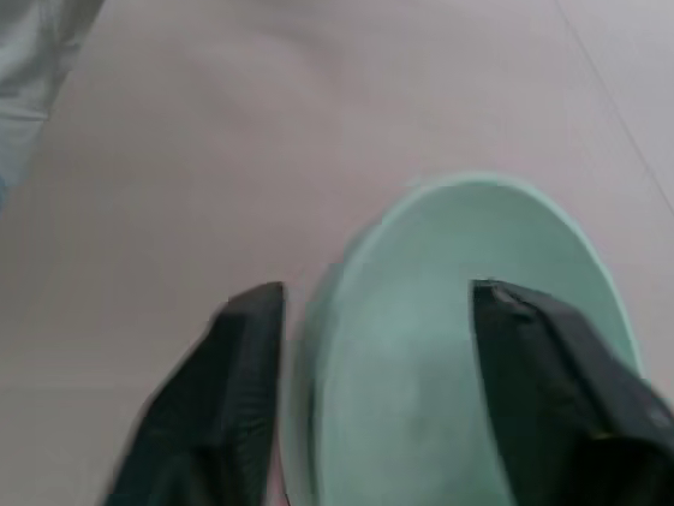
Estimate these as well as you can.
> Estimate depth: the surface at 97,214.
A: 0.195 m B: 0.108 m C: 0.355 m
A
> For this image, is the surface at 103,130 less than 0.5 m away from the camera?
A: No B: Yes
B
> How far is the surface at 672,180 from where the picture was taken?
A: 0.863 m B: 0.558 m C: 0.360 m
C
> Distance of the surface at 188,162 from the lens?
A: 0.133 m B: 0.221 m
B
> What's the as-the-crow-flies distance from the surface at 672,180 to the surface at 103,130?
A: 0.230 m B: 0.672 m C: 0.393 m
C
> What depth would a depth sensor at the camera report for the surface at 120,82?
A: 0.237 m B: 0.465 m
A
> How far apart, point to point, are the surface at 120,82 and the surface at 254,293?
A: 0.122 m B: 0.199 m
B
